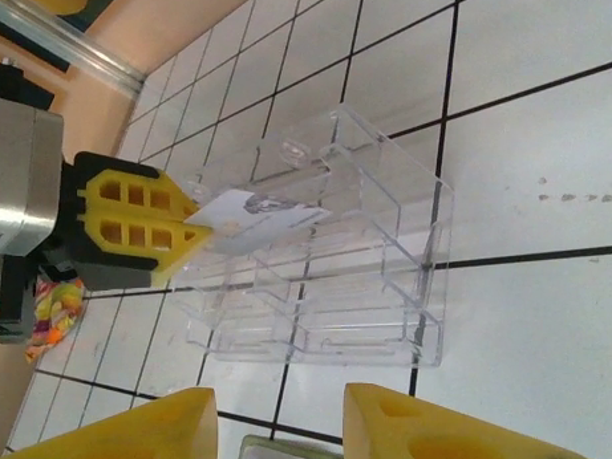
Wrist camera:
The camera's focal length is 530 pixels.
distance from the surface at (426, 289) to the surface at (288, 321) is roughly 4 in
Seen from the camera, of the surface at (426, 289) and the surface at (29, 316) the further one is the surface at (426, 289).
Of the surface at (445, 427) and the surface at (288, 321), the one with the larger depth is the surface at (288, 321).
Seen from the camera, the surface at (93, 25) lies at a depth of 33 in.
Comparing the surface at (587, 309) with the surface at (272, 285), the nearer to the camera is the surface at (587, 309).
